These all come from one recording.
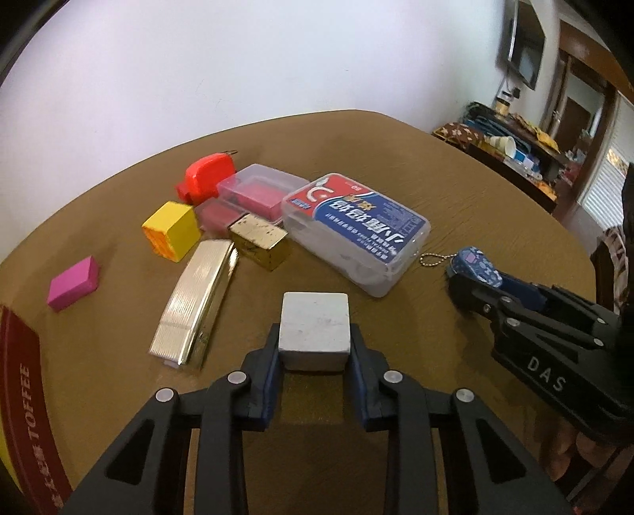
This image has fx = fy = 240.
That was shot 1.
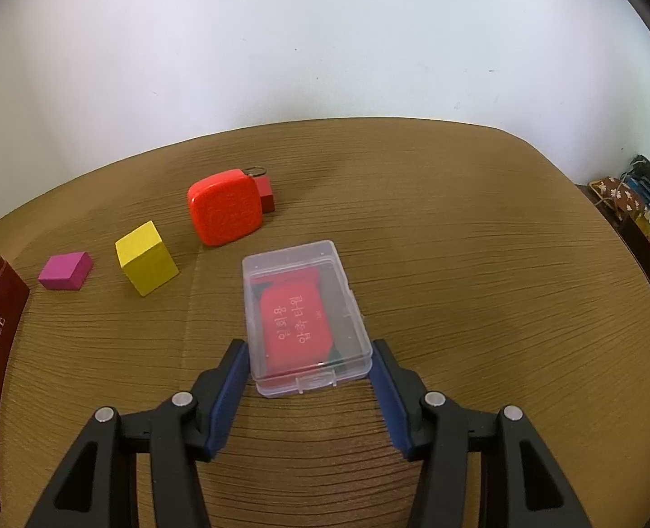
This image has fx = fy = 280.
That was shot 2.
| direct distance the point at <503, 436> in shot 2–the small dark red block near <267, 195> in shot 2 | 0.198 m |
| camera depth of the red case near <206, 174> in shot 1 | 0.168 m |
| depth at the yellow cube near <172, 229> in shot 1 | 0.140 m |
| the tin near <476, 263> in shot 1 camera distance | 0.133 m |
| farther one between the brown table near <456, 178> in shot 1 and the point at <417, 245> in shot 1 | The brown table near <456, 178> in shot 1 |
